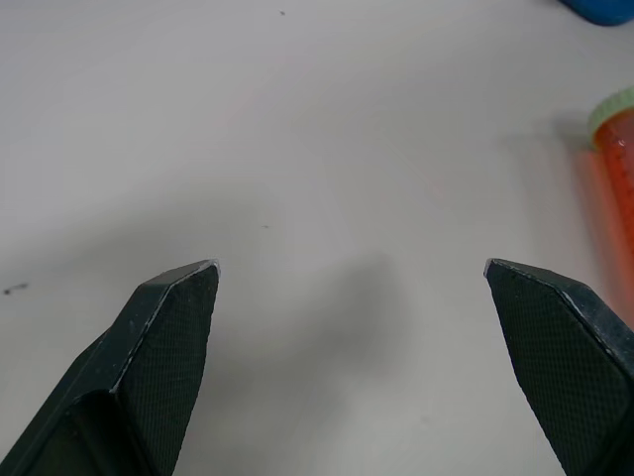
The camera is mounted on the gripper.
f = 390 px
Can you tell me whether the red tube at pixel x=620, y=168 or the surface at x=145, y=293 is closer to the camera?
Pretty sure it's the surface at x=145, y=293.

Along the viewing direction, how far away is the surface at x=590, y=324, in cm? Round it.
Roughly 6 cm.

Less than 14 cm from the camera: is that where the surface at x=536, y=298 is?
yep

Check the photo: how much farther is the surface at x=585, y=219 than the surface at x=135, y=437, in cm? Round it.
Around 11 cm, I think.

